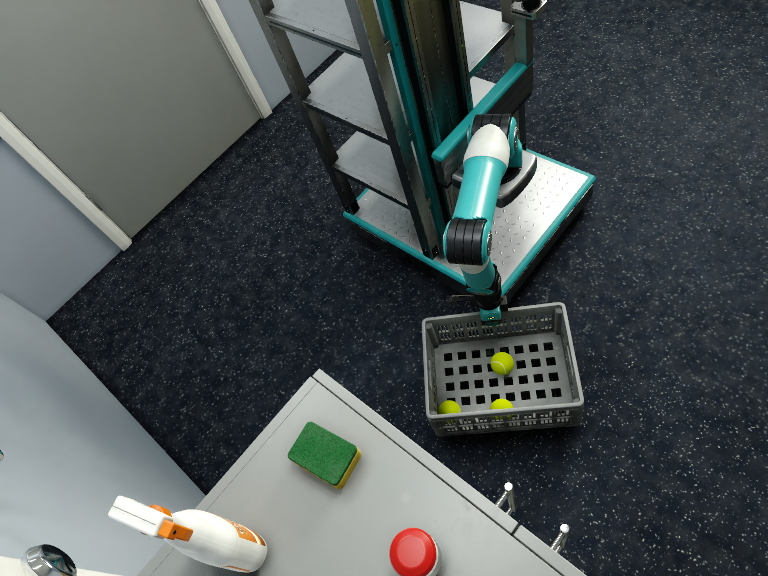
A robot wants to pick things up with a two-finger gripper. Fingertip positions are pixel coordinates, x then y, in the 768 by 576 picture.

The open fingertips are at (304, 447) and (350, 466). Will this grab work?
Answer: No

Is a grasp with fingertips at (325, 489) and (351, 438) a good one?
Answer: Yes

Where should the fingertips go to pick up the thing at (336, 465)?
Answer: [[311, 482], [341, 431]]

